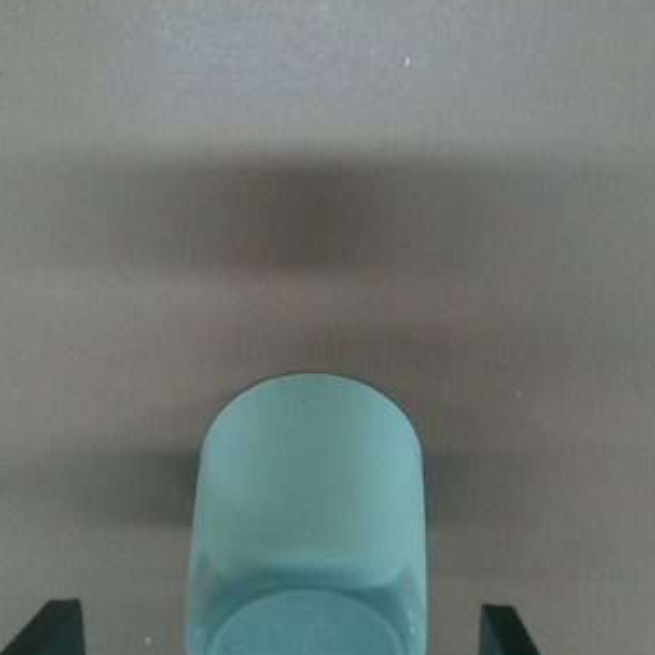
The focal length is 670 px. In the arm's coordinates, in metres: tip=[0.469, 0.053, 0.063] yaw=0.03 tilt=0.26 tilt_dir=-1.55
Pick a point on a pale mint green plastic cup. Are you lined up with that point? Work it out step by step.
Pale mint green plastic cup: at (306, 556)
Going straight down, the gripper lands at: (288, 620)
Error right in the image ≈ 0.005 m
Error up in the image ≈ 0.026 m
Image right, in the arm's axes = (cos(yaw), sin(yaw)) = (cos(0.03), sin(0.03)) = (1.000, 0.030)
Image up, in the arm's axes = (-sin(yaw), cos(yaw)) = (-0.030, 1.000)
Move = error right × image right + error up × image up = 0.005 × (1.000, 0.030) + 0.026 × (-0.030, 1.000) = (0.004, 0.026) m
New position = tip + move = (0.469, 0.053) + (0.004, 0.026) = (0.473, 0.079) m
Distance to move = √(0.004² + 0.026²) = 0.026 m
Lined up (within 0.02 m)? 0.026 ≥ 0.02, so no
